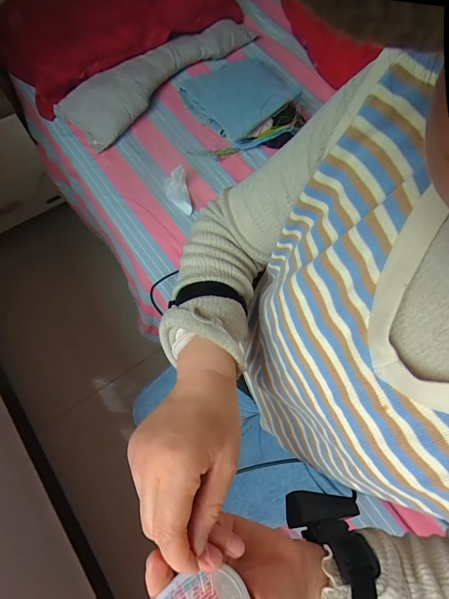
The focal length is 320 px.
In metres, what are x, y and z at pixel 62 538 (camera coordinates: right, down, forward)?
(-0.462, 0.681, 0.914)

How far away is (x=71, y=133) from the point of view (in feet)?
2.674

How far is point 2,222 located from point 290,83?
3.503 ft

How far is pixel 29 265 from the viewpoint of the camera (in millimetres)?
1288

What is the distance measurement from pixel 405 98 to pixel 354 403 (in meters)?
0.218

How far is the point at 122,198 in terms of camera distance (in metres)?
0.746

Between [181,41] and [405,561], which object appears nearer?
[405,561]

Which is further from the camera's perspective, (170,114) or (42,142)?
(42,142)

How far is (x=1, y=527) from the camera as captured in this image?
852 mm

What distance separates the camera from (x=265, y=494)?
0.518 metres

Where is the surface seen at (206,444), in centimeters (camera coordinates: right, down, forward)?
(-1.3, 10.0, 22.2)

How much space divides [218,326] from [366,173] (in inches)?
6.59

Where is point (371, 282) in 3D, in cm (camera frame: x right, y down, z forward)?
(10.9, -1.2, 23.6)

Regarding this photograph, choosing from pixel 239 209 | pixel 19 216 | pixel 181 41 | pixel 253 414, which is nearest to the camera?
pixel 239 209

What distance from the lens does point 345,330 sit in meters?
0.252

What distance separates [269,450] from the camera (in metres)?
0.537

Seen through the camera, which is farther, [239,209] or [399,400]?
[239,209]

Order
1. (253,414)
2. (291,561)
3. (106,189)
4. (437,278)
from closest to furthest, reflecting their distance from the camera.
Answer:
(437,278), (291,561), (253,414), (106,189)

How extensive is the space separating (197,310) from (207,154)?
2.021ft

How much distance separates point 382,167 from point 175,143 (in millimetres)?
671

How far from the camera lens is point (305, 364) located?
28.4cm

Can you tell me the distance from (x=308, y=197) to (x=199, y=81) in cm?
69.8

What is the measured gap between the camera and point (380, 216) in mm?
224
